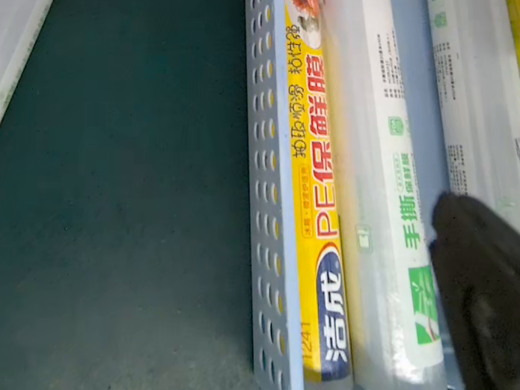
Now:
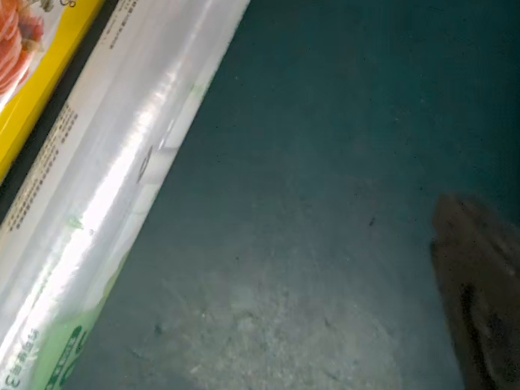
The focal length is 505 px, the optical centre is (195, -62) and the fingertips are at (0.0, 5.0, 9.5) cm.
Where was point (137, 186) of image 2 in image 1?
out of view
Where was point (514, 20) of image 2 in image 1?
[230, 20]
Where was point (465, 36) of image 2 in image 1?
[200, 36]
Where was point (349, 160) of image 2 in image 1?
[126, 139]
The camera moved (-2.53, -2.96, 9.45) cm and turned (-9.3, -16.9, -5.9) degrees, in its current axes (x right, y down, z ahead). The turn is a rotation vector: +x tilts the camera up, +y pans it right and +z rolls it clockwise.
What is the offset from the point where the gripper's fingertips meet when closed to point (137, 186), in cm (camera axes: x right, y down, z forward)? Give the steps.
In image 1: out of view, so can't triangulate
Depth ≈ 18.4 cm
Right of the camera ≈ -2.1 cm
Down from the camera ≈ 8.5 cm
Offset = (right, down, depth) - fingertips = (-2.1, 8.5, 18.4) - (0.0, 5.0, 9.5) = (-2.1, 3.5, 8.9) cm
Between the fingers? no
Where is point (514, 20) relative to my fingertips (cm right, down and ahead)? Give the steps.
In image 1: (230, 20)
Lens distortion: small
Corrected for the turn = (230, 20) rotated by (9.3, 16.9, 5.9) degrees = (381, -49)
Parallax in x = 381 - 514 = -133 px
Pixels from centre = 381 - 195 = 186 px
Depth = (focal length * move right - pixels from centre * move ahead) / parallax = (505 * (-2.53) - 186 * 9.45) / (-133) = (-1277.65 - 1757.7) / (-133) = -3035.35 / (-133) = 22.8 cm
Right of the camera ≈ 14.4 cm
Down from the camera ≈ 3.5 cm
Offset = (right, down, depth) - fingertips = (14.4, 3.5, 22.8) - (0.0, 5.0, 9.5) = (14.4, -1.5, 13.3) cm
Between the fingers? no
